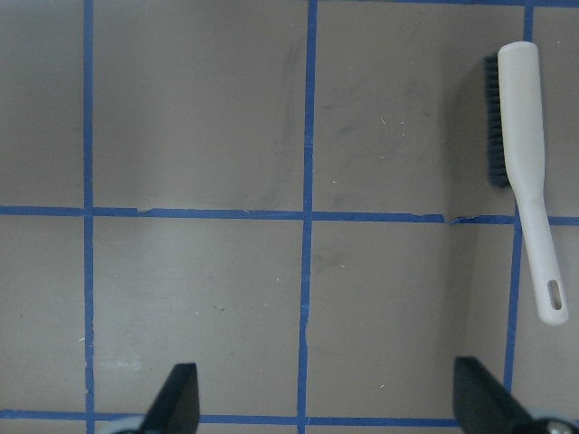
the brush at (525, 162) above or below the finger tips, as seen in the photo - above
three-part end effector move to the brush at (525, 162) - 21.5 centimetres right, 8.6 centimetres up, 26.4 centimetres forward
